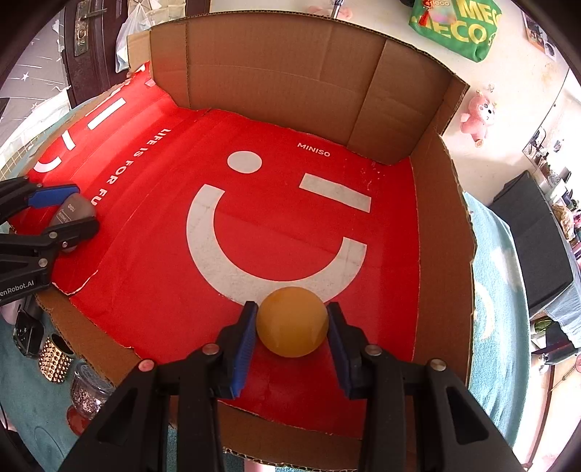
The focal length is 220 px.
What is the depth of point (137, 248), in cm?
13.1
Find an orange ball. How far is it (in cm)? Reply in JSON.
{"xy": [290, 323], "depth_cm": 10.5}
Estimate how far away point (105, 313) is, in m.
0.102
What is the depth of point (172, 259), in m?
0.133
